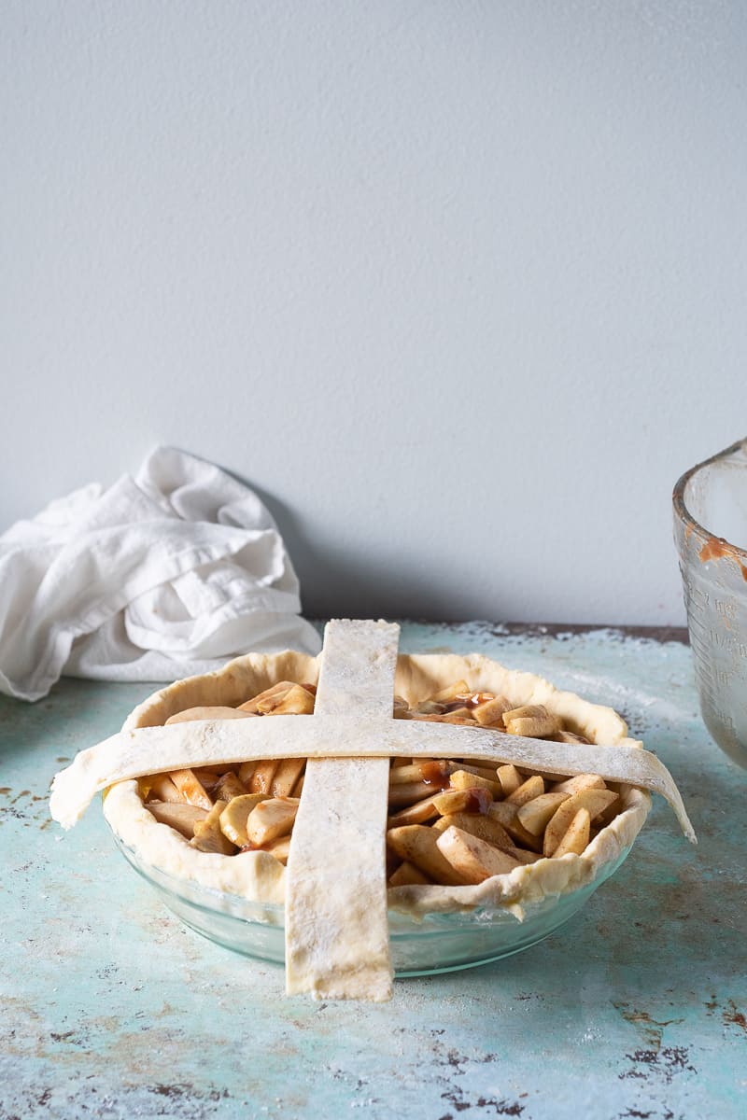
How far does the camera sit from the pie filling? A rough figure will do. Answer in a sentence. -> Seen from the camera, the pie filling lies at a depth of 787 mm.
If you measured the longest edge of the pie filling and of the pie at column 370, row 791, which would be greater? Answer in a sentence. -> Between the pie at column 370, row 791 and the pie filling, the bigger item is the pie.
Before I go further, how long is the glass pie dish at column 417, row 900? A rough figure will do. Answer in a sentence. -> The longest side of the glass pie dish at column 417, row 900 is approximately 236 mm.
